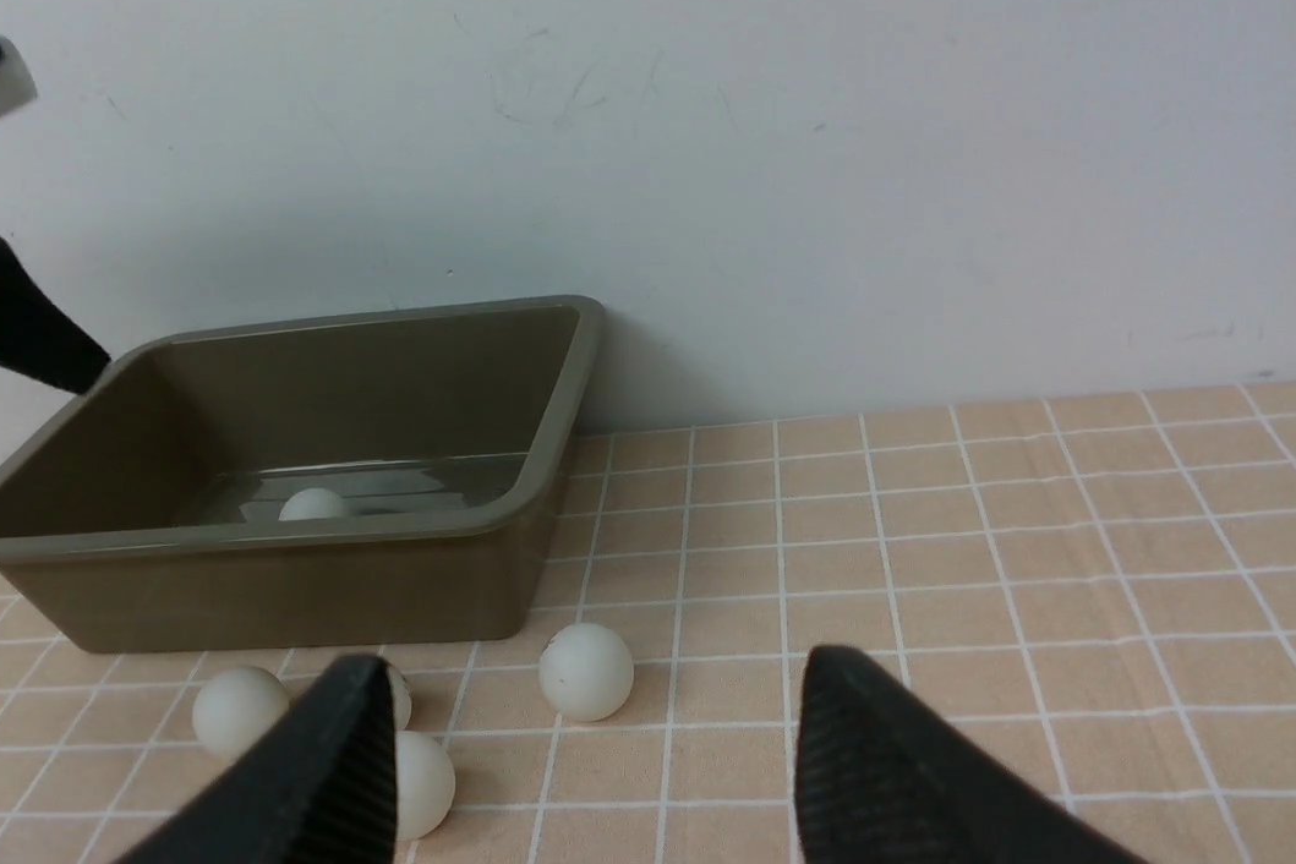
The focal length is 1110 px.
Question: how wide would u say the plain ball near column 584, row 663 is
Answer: 3.9cm

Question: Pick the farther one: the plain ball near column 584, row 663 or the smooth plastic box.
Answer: The smooth plastic box

